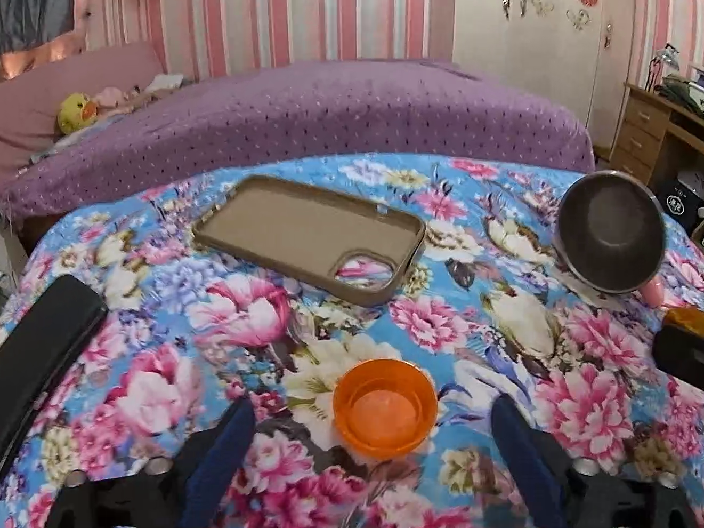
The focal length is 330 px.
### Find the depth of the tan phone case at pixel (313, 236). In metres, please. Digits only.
0.196

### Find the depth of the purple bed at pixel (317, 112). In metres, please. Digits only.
0.668

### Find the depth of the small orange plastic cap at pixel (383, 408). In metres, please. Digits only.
0.131

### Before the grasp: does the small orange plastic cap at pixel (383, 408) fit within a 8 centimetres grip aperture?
Yes

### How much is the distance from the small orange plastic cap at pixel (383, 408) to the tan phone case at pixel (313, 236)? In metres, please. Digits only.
0.115

